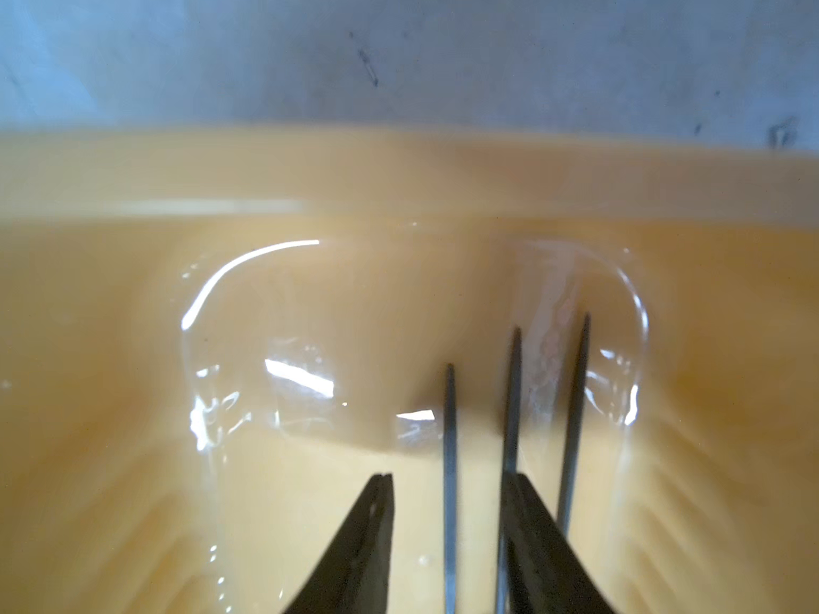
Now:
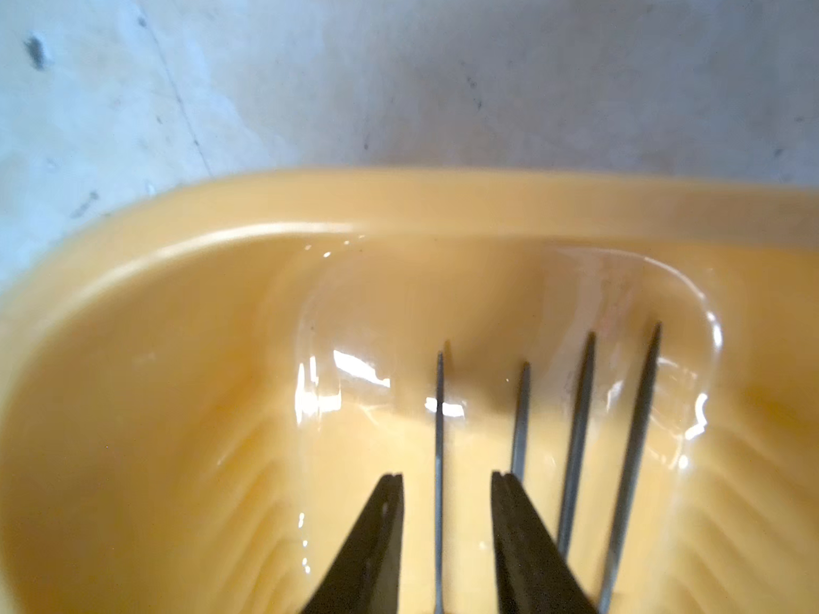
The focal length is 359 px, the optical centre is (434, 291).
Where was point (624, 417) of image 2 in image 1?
[560, 413]
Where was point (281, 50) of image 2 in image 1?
[136, 20]
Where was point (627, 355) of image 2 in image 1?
[556, 350]
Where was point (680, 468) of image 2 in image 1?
[620, 461]
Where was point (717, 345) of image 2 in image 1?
[645, 333]
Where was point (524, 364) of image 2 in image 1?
[448, 367]
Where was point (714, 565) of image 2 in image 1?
[657, 559]
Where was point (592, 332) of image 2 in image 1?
[518, 327]
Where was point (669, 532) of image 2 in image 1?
[613, 527]
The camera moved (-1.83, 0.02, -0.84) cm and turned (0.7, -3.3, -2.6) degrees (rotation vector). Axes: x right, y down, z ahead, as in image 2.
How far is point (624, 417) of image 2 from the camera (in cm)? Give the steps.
In image 1: (560, 413)
Lens distortion: small
Corrected for the turn = (560, 413) rotated by (-0.7, 3.3, 2.6) degrees = (578, 427)
Shift in x = 578 - 624 = -46 px
Pixels from centre = 578 - 434 = 144 px
Depth = (focal length × move right - pixels from centre × move ahead) / shift = (359 × (-1.83) - 144 × (-0.84)) / (-46) = (-656.97 - (-120.96)) / (-46) = -536.01 / (-46) = 11.7 cm
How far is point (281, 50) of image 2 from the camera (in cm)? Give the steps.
In image 1: (136, 20)
Lens distortion: small, but non-square pixels can throw off triangulation
Estimated depth ≈ 8.7 cm
